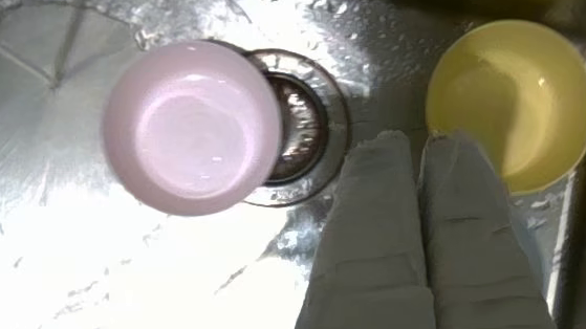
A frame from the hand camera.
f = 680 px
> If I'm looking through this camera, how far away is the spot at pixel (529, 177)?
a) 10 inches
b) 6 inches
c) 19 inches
c
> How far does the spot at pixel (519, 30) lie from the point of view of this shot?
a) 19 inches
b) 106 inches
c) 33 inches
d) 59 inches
a
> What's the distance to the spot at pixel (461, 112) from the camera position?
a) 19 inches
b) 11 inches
a
